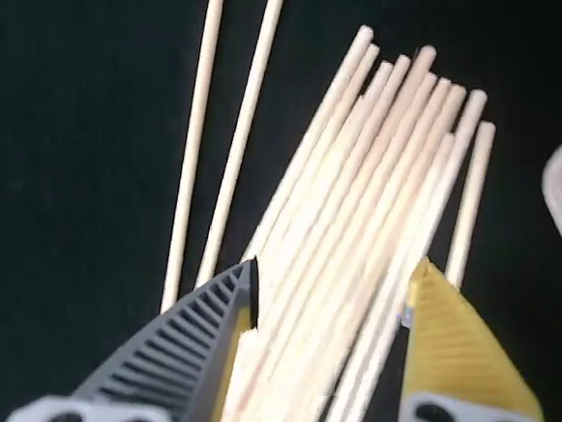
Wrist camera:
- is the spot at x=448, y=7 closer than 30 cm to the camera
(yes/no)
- yes
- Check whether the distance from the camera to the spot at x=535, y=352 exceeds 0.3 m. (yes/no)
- no
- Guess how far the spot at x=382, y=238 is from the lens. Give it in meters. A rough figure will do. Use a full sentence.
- From the lens, the spot at x=382, y=238 is about 0.18 m away.
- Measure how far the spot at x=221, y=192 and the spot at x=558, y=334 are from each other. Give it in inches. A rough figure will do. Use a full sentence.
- In the real scene, the spot at x=221, y=192 and the spot at x=558, y=334 are separated by 6 in, point to point.
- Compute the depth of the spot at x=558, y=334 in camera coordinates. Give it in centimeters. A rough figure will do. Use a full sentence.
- The spot at x=558, y=334 sits 18 cm from the camera.
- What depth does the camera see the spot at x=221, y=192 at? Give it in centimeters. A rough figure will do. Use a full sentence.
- The range from the camera to the spot at x=221, y=192 is 19 cm.
